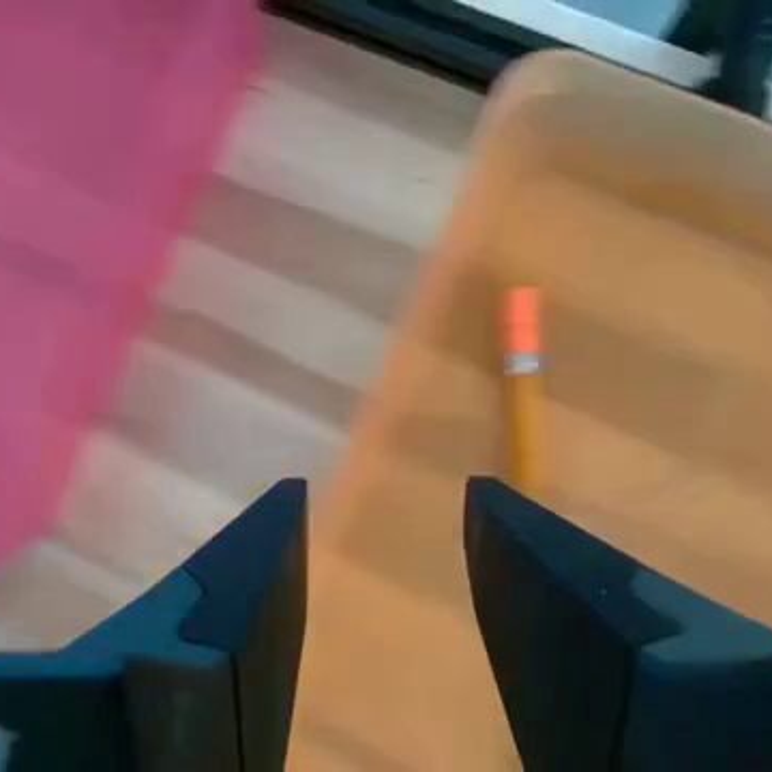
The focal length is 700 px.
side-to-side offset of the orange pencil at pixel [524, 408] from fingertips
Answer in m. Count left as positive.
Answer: -0.060
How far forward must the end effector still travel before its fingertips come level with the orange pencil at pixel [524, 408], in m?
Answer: 0.140
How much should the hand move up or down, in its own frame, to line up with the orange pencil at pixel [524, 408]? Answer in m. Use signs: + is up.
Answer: -0.040
